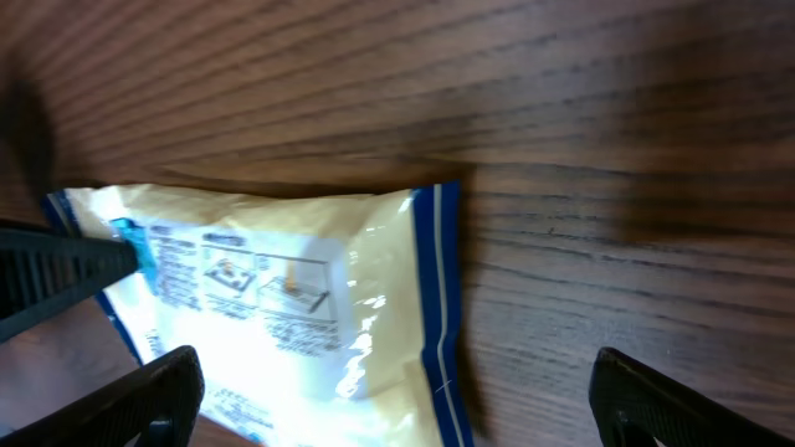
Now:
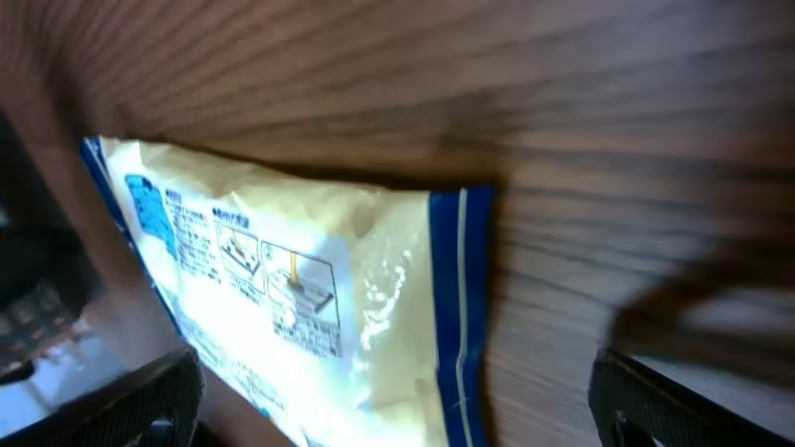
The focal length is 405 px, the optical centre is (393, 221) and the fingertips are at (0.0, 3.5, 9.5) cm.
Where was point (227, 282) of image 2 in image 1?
[208, 308]
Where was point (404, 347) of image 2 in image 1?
[395, 332]
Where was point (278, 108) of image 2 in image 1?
[254, 137]
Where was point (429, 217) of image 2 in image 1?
[412, 208]
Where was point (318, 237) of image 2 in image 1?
[313, 242]
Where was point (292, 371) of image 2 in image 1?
[286, 381]
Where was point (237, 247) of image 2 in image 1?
[226, 268]
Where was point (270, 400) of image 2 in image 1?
[258, 423]
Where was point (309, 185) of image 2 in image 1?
[302, 202]
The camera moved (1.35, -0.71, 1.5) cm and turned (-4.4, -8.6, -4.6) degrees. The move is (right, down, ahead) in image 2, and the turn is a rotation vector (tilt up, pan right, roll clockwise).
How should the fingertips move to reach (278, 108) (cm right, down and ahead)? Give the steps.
Same point in image 1: (254, 137)
Lens distortion: small
With the camera's turn undone = (254, 137) rotated by (4.4, 8.6, 4.6) degrees = (325, 99)
Shift in x = 325 - 278 = 47 px
Pixels from centre = 325 - 393 = -68 px
Depth = (focal length × move right - pixels from centre × move ahead) / shift = (405 × 1.35 - (-68) × 1.5) / 47 = (546.75 - (-102)) / 47 = 648.75 / 47 = 13.8 cm
Right of the camera = (x - centre x) × depth / focal length = (278 - 393) × 13.8 / 405 = -3.9 cm
Down from the camera = (y - centre y) × depth / focal length = (108 - 221) × 13.8 / 405 = -3.9 cm
Offset = (right, down, depth) - fingertips = (-3.9, -3.9, 13.8) - (0.0, 3.5, 9.5) = (-3.9, -7.4, 4.3) cm
Between the fingers? no
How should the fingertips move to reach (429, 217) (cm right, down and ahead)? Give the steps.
Same point in image 1: (412, 208)
Lens distortion: small
With the camera's turn undone = (412, 208) rotated by (4.4, 8.6, 4.6) degrees = (476, 180)
Shift in x = 476 - 429 = 47 px
Pixels from centre = 476 - 393 = 83 px
Depth = (focal length × move right - pixels from centre × move ahead) / shift = (405 × 1.35 - 83 × 1.5) / 47 = (546.75 - 124.5) / 47 = 422.25 / 47 = 9.0 cm
Right of the camera = (x - centre x) × depth / focal length = (429 - 393) × 9.0 / 405 = 0.8 cm
Down from the camera = (y - centre y) × depth / focal length = (217 - 221) × 9.0 / 405 = -0.1 cm
Offset = (right, down, depth) - fingertips = (0.8, -0.1, 9.0) - (0.0, 3.5, 9.5) = (0.8, -3.6, -0.5) cm
Between the fingers? no
